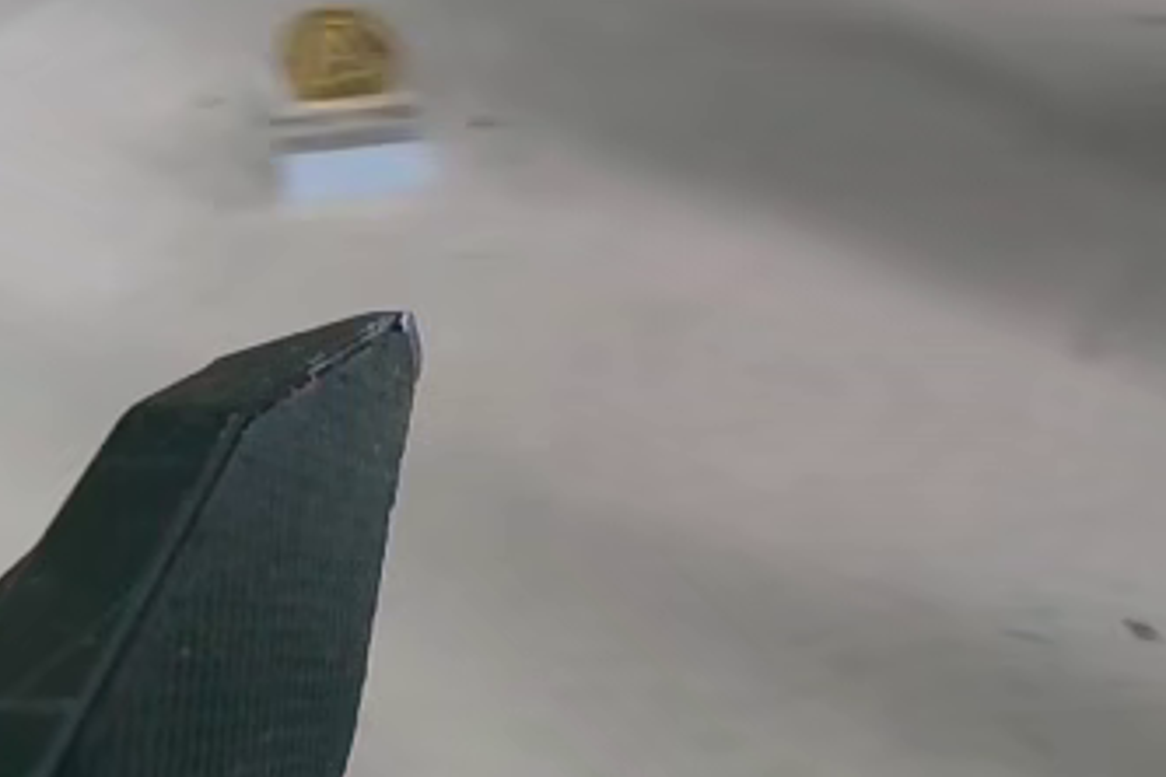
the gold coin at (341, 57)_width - 2.3 centimeters
